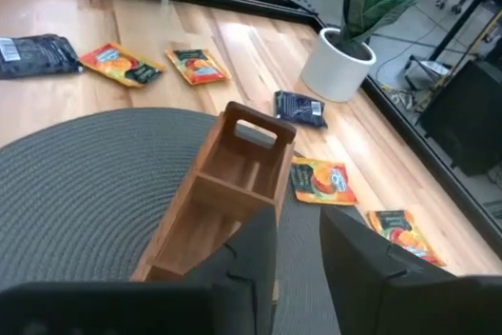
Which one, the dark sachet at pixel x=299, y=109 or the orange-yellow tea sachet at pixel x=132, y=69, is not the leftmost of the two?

The dark sachet.

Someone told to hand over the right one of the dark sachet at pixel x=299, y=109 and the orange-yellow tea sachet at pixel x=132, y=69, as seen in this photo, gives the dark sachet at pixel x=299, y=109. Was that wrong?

No.

